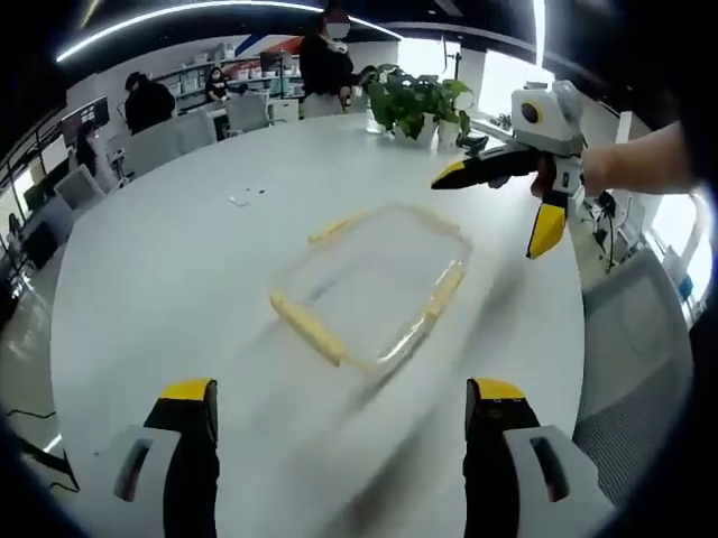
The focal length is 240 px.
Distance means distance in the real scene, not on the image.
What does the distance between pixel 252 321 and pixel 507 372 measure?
0.858 feet

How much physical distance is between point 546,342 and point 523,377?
70 millimetres

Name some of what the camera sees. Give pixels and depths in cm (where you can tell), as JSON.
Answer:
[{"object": "white round table", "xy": [168, 280], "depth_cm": 24.4}, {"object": "clear plastic food container", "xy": [370, 286]}, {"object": "grey mesh chair", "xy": [634, 348]}, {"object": "potted plant", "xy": [410, 101], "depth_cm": 55.4}]

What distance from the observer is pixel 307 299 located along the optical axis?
9.46 inches

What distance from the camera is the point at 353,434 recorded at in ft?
0.493

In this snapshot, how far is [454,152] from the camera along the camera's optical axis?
2.326 ft

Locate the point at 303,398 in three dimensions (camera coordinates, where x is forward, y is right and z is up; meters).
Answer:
(0.169, -0.038, -0.102)

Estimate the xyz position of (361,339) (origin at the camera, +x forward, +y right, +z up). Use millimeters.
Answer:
(212, 10, -62)

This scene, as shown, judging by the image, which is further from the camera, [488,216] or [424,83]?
[424,83]

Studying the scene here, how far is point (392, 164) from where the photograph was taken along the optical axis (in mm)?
538

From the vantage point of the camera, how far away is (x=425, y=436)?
14.8 centimetres

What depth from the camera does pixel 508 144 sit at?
21.1cm

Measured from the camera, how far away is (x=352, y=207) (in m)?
0.372

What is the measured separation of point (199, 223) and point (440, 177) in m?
0.370

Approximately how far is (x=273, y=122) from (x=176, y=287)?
3062mm

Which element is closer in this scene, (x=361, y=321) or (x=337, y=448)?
(x=337, y=448)

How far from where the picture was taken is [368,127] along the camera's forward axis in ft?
2.641

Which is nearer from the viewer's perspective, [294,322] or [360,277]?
[294,322]
